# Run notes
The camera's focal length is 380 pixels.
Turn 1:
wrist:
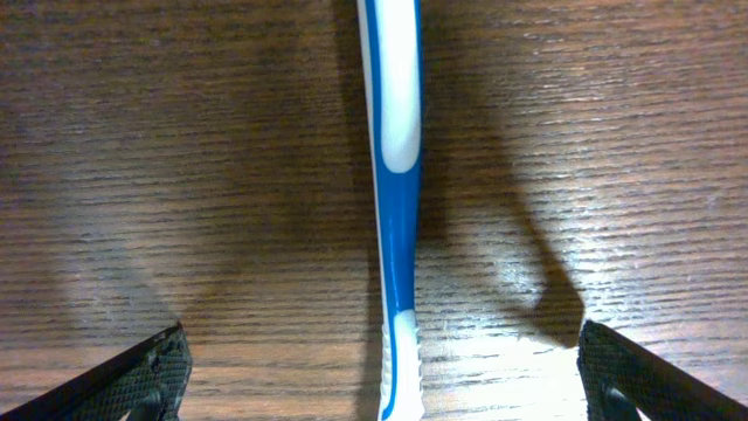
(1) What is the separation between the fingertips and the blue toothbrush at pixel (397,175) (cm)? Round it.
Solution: approximately 5 cm
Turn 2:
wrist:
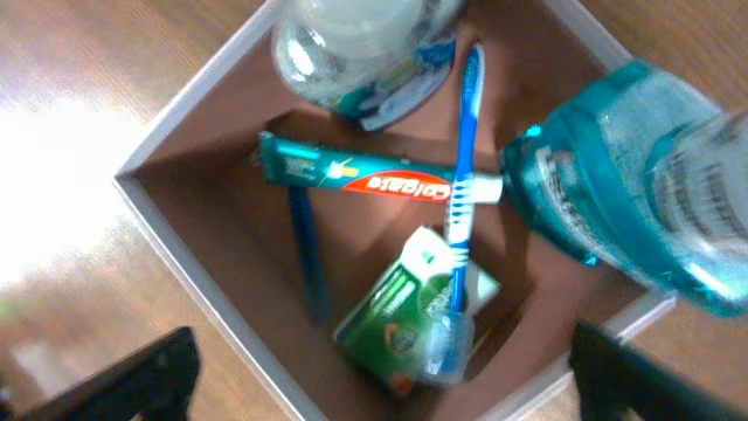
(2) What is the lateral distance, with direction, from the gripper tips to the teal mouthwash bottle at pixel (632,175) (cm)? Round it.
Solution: right: 7 cm
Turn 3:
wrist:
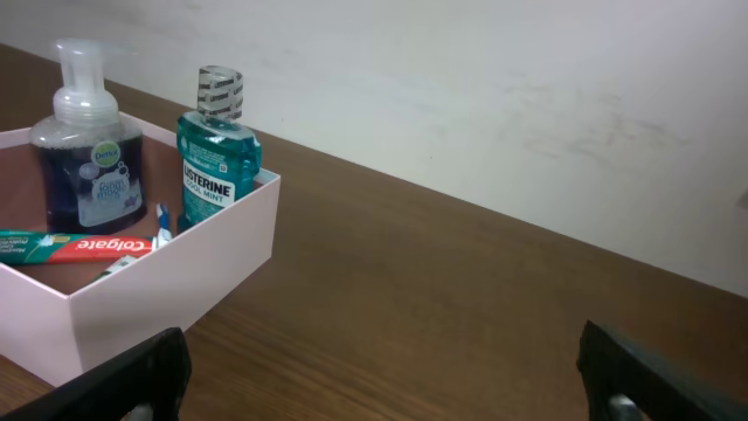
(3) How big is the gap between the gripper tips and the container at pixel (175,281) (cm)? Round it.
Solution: approximately 20 cm
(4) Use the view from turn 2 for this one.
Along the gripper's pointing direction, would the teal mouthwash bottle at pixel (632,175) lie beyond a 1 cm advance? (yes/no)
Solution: yes
